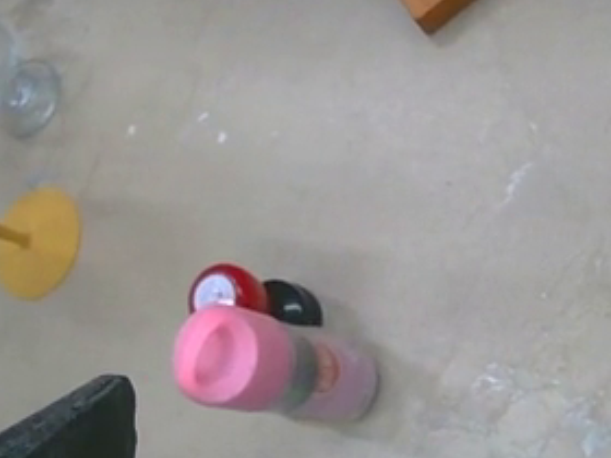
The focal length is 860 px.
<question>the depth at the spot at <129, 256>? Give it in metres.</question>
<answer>0.545</answer>
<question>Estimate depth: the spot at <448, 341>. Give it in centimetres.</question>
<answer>43.2</answer>
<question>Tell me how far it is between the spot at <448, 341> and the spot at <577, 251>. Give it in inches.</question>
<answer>3.1</answer>
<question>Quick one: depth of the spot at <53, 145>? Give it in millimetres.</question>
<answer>601</answer>
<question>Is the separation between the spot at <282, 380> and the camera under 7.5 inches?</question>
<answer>Nope.</answer>
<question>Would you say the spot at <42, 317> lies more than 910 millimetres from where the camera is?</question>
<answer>Nope.</answer>
